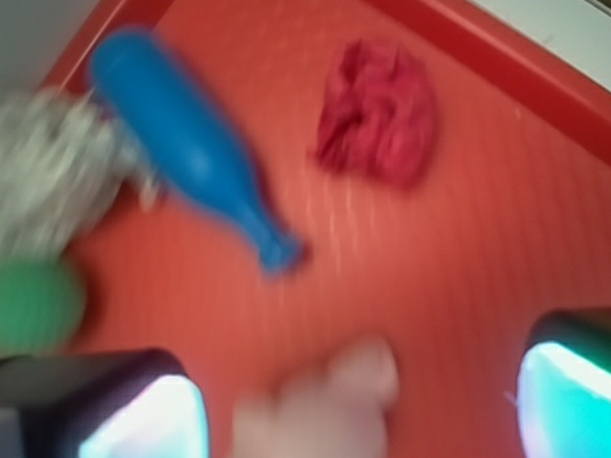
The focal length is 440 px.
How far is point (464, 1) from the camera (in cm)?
16.5
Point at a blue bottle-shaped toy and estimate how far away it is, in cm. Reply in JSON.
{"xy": [185, 136], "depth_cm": 15.8}
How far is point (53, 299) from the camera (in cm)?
16.0
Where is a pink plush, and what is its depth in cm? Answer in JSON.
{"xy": [311, 446], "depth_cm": 13.7}
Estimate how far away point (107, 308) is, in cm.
18.0
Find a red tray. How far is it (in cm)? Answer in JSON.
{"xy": [556, 202], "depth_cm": 17.4}
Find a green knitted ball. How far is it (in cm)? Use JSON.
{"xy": [26, 302], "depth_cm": 15.4}
